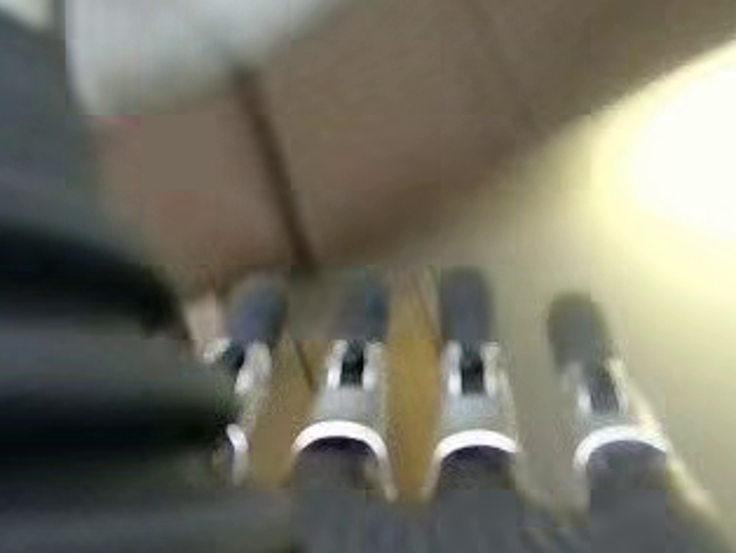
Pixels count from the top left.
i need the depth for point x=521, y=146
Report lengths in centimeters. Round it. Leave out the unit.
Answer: 40
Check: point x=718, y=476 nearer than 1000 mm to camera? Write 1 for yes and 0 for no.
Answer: 1
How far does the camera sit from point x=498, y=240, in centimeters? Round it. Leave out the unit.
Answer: 61
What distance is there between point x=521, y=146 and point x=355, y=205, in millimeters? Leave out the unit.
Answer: 136
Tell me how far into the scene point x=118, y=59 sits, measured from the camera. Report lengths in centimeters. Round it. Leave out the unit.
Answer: 56
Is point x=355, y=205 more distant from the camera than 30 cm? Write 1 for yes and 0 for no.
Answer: 1
